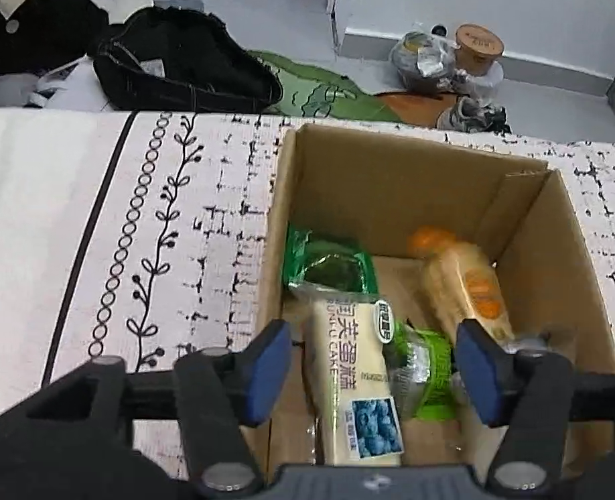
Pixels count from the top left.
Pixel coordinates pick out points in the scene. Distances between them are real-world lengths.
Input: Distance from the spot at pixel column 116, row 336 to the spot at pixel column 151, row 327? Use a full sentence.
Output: The spot at pixel column 116, row 336 lies at a distance from the spot at pixel column 151, row 327 of about 0.02 metres.
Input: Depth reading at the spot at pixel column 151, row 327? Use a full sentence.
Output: From where the picture was taken, the spot at pixel column 151, row 327 is about 0.28 metres away.
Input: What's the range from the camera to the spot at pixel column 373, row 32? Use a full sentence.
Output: The spot at pixel column 373, row 32 sits 1.30 metres from the camera.
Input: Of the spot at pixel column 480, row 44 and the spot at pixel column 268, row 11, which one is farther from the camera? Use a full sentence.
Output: For the spot at pixel column 268, row 11 versus the spot at pixel column 480, row 44, the deeper object is the spot at pixel column 268, row 11.
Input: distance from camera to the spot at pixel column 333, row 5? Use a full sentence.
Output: The depth at the spot at pixel column 333, row 5 is 1.38 metres.
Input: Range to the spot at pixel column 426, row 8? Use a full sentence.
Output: Relative to the camera, the spot at pixel column 426, row 8 sits at a depth of 1.24 metres.
